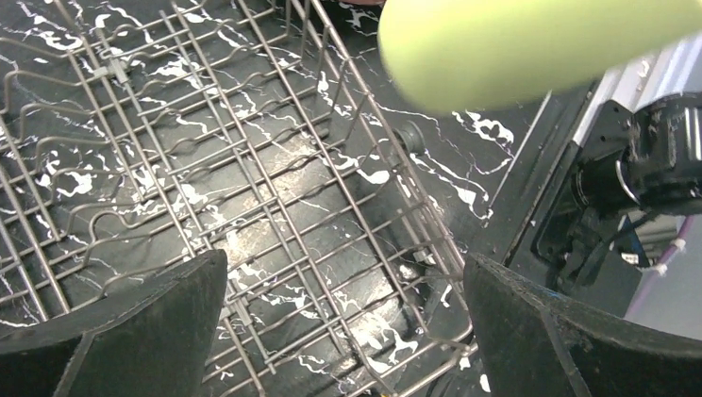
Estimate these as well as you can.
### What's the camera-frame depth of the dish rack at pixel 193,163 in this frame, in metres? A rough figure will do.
About 0.35m from the camera.

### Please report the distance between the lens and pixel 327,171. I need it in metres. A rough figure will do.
The camera is 0.38m from pixel 327,171.

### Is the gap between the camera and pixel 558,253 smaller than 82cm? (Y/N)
Y

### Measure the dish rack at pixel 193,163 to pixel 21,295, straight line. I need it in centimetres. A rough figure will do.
16cm or so.

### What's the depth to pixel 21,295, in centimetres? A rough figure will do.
Roughly 30cm from the viewpoint.

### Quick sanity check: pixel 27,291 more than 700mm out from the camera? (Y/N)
N

